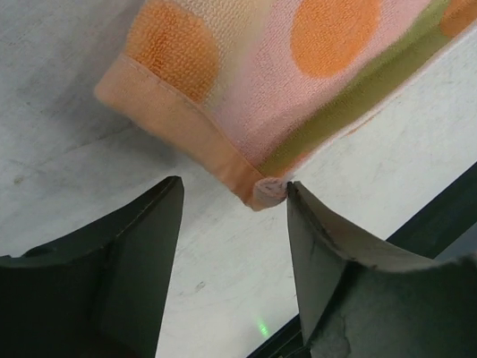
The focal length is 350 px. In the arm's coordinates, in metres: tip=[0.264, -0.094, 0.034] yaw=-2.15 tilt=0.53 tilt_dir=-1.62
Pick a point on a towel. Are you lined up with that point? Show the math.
Towel: pixel (271, 36)
Spot straight below the gripper: (230, 183)
Offset right in the picture ≈ 0.022 m
Offset up in the picture ≈ 0.057 m
Picture right, in the arm's axes = (cos(yaw), sin(yaw)) = (cos(-2.15), sin(-2.15)) = (-0.547, -0.837)
Picture up, in the arm's axes = (-sin(yaw), cos(yaw)) = (0.837, -0.547)
Move = offset right * picture right + offset up * picture up = 0.022 * (-0.547, -0.837) + 0.057 * (0.837, -0.547) = (0.036, -0.050) m
New position = tip + move = (0.264, -0.094) + (0.036, -0.050) = (0.300, -0.144) m
Distance to move = sqrt(0.036^2 + (-0.050)^2) = 0.062 m
Lined up (within 0.02 m)? 0.062 >= 0.02, so no
